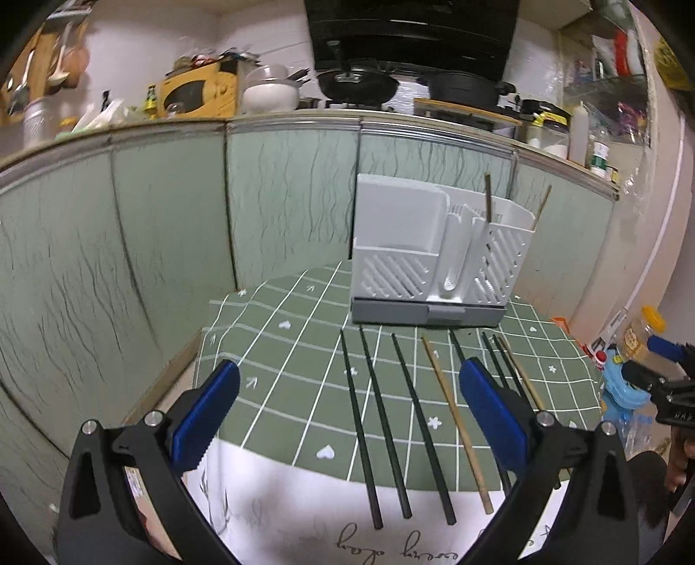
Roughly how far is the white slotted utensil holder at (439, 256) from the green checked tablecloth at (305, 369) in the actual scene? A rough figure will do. Going straight from the white slotted utensil holder at (439, 256) to the green checked tablecloth at (305, 369) covers 208 mm.
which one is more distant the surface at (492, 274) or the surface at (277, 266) Of the two, the surface at (492, 274) and the surface at (277, 266), the farther is the surface at (277, 266).
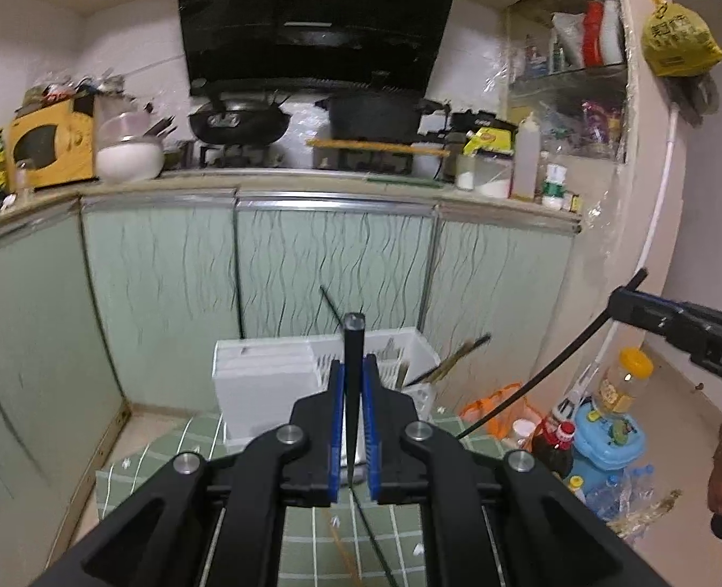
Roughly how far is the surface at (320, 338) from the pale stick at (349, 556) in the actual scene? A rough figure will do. Going straight from the surface at (320, 338) to the pale stick at (349, 556) covers 261 mm.
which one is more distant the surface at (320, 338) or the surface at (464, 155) Of the two, the surface at (320, 338) and the surface at (464, 155), the farther is the surface at (464, 155).
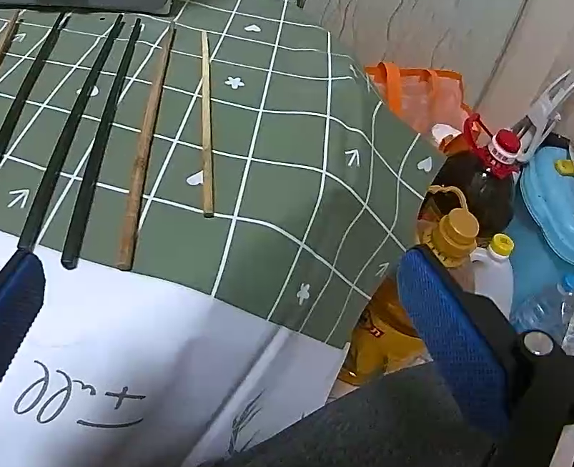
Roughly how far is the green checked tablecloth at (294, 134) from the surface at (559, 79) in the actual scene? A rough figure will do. Going straight from the green checked tablecloth at (294, 134) to the surface at (559, 79) covers 593 mm.
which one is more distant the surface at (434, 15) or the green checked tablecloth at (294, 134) Of the two, the surface at (434, 15) and the green checked tablecloth at (294, 134), the farther is the surface at (434, 15).
